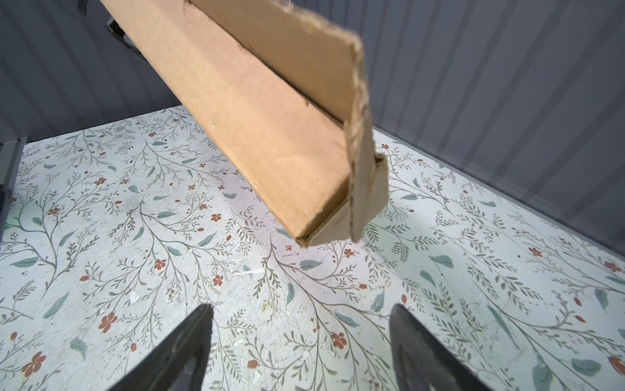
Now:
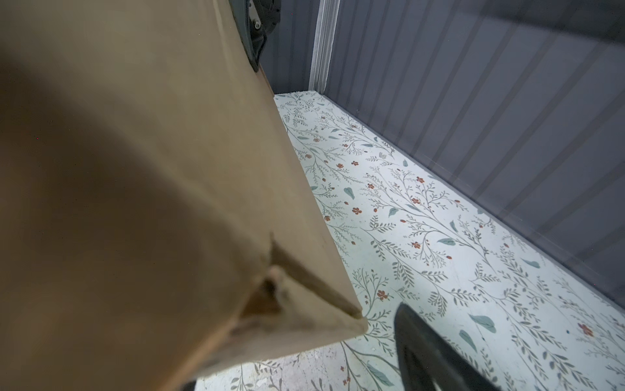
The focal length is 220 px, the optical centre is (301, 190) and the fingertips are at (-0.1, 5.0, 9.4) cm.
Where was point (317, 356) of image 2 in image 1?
[289, 313]
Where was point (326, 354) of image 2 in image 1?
[297, 310]
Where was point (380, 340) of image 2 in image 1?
[346, 291]
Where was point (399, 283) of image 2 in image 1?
[365, 240]
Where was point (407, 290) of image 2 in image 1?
[372, 245]
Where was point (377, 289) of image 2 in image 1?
[344, 248]
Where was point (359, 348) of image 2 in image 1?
[328, 300]
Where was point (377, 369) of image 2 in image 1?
[344, 314]
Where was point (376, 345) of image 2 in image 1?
[343, 295]
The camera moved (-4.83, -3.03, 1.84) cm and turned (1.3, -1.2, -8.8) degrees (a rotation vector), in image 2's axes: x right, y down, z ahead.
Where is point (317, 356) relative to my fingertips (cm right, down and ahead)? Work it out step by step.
Match in image 1: (289, 313)
Lens distortion: small
Corrected for the turn = (289, 313) rotated by (-1.3, 1.2, 8.8) degrees = (274, 316)
Parallax in x = 274 − 317 = -43 px
Pixels from centre = 274 − 301 = -27 px
Depth = (focal length × move right − pixels from centre × move ahead) ÷ parallax = (220 × (-4.83) − (-27) × 1.84) ÷ (-43) = (-1062.6 − (-49.68)) ÷ (-43) = -1012.92 ÷ (-43) = 23.6 cm
Right of the camera ≈ 1.8 cm
Down from the camera ≈ 16.8 cm
Offset = (right, down, depth) − fingertips = (1.8, 16.8, 23.6) − (-0.1, 5.0, 9.4) = (1.9, 11.8, 14.2) cm
Between the fingers? no
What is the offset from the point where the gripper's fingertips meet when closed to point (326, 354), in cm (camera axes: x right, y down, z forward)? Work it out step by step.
Match in image 1: (297, 310)
Lens distortion: small
Corrected for the turn = (297, 310) rotated by (-1.3, 1.2, 8.8) degrees = (283, 315)
Parallax in x = 283 − 326 = -43 px
Pixels from centre = 283 − 301 = -18 px
Depth = (focal length × move right − pixels from centre × move ahead) ÷ parallax = (220 × (-4.83) − (-18) × 1.84) ÷ (-43) = (-1062.6 − (-33.12)) ÷ (-43) = -1029.48 ÷ (-43) = 23.9 cm
Right of the camera ≈ 2.8 cm
Down from the camera ≈ 16.7 cm
Offset = (right, down, depth) − fingertips = (2.8, 16.7, 23.9) − (-0.1, 5.0, 9.4) = (2.9, 11.7, 14.5) cm
Between the fingers? no
